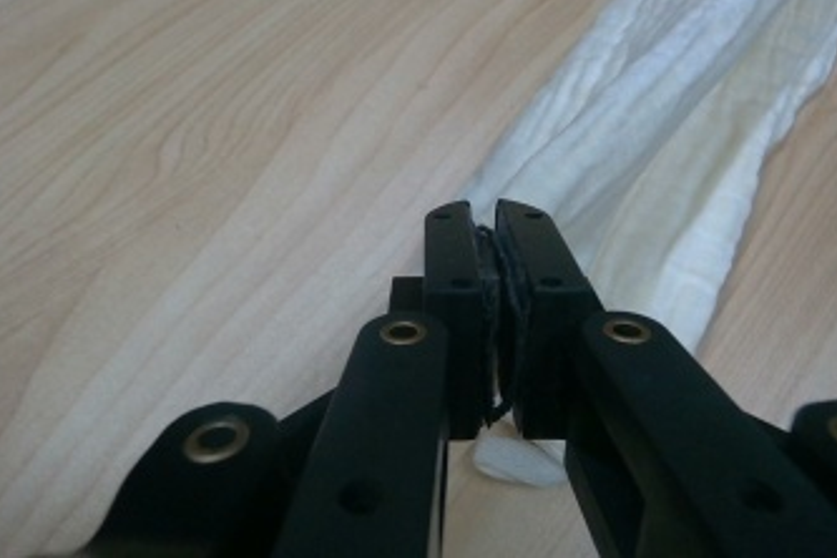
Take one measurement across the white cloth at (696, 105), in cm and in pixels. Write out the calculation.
True size ≈ 7.7 cm
Opposite edges: (575, 46), (772, 143)
Size in the image = √((772 - 575)² + (143 - 46)²) = 220 px
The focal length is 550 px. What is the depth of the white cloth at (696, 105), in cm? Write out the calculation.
Distance from the camera = focal length · true size / size in the image = 550 · 7.7 / 220 = 19.2 cm
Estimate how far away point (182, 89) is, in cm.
19.8
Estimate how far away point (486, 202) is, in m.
0.174
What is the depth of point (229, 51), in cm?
20.7
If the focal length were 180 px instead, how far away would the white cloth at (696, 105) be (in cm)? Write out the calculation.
Distance from the camera = focal length · true size / size in the image = 180 · 7.7 / 220 = 6.3 cm
